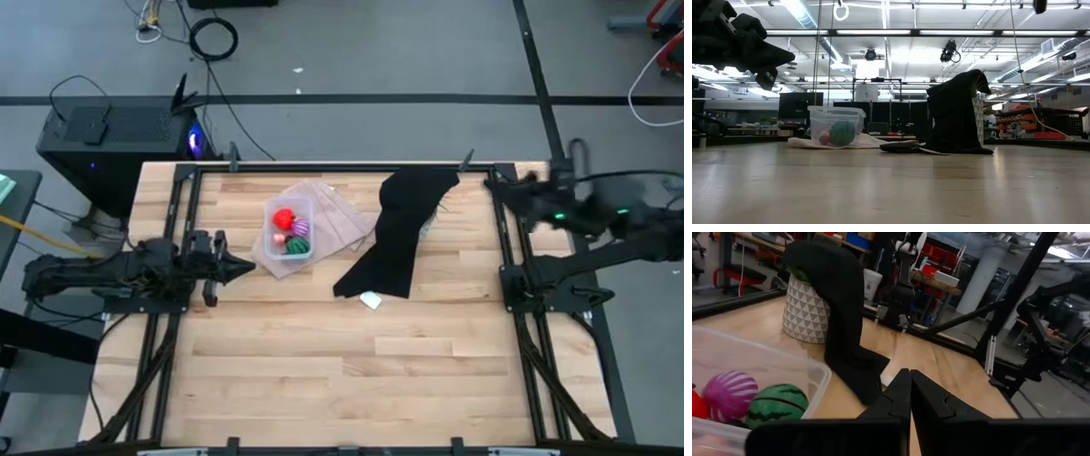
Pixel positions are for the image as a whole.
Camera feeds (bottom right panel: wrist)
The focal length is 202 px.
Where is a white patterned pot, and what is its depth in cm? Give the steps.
Position in the image: (807, 313)
Endpoints: (801, 341), (811, 286)
Span in the image = √((811 − 801)² + (341 − 286)²) = 56 px
Actual span ≈ 12.4 cm
Distance from the camera = focal length × actual span ÷ span in the image = 202 × 12.4 ÷ 56 = 44.7 cm
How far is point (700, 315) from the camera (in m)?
0.398
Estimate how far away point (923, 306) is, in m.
3.224
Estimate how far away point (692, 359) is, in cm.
25.0
